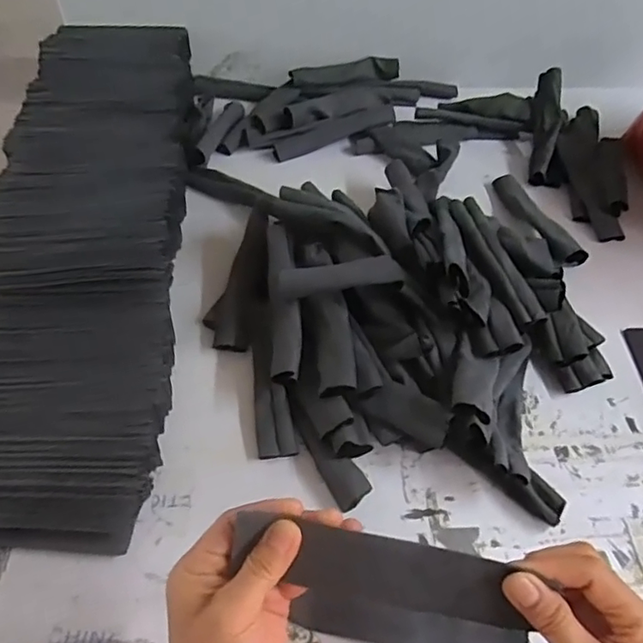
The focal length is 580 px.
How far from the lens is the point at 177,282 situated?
68.3 centimetres

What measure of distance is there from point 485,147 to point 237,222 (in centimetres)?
40.3

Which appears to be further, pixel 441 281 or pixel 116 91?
pixel 116 91

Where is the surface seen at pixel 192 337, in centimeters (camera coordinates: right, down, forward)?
(-14.1, 1.7, 62.9)

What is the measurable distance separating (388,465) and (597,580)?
240mm

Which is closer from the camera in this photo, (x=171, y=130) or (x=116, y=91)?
(x=171, y=130)

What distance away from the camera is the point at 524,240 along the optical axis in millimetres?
656

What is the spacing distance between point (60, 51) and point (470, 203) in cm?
61.9

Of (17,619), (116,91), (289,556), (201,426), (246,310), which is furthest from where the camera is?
(116,91)

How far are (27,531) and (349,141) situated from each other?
2.128 ft

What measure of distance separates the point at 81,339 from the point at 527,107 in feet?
2.271

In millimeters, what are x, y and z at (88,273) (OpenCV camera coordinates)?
(-234, -48, 579)

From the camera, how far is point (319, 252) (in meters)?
0.617

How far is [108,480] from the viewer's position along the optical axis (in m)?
0.471

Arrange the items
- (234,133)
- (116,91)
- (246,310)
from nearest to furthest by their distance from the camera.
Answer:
1. (246,310)
2. (116,91)
3. (234,133)

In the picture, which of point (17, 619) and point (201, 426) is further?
point (201, 426)

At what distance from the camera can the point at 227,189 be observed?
2.501 feet

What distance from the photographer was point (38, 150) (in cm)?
66.7

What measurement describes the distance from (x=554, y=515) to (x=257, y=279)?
14.86 inches

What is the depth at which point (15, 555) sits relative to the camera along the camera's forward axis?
0.477m

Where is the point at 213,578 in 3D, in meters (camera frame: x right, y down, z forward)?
(-0.062, 0.148, 0.333)

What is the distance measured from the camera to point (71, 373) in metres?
0.542

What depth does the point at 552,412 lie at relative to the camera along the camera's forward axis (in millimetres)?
587
